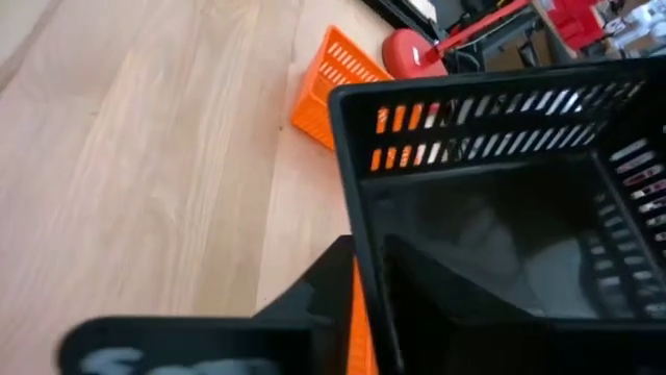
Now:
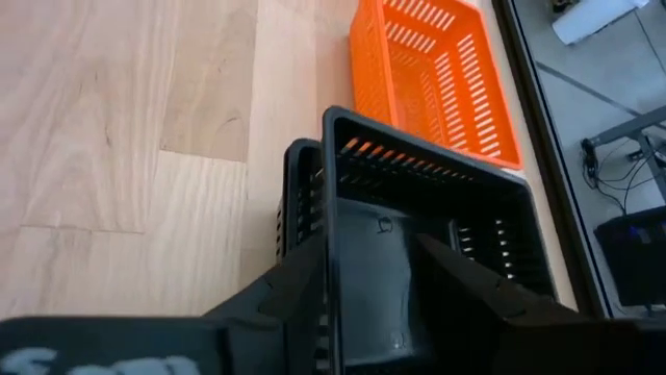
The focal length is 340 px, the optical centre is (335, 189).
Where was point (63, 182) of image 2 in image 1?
out of view
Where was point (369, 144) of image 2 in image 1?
moved
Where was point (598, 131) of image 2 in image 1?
hidden
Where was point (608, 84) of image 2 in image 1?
hidden
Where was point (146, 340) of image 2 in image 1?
on the gripper
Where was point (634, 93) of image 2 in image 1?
hidden
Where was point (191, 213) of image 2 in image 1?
out of view
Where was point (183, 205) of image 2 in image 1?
out of view
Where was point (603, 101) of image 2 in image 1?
hidden
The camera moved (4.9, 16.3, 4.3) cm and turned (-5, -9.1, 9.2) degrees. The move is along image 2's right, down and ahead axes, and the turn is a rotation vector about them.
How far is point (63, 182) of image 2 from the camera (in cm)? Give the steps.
In image 1: out of view, so can't triangulate
Depth by eye ≈ 15.2 cm
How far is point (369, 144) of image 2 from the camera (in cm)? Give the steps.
In image 1: it moved, so can't triangulate
Depth by eye ≈ 14.9 cm
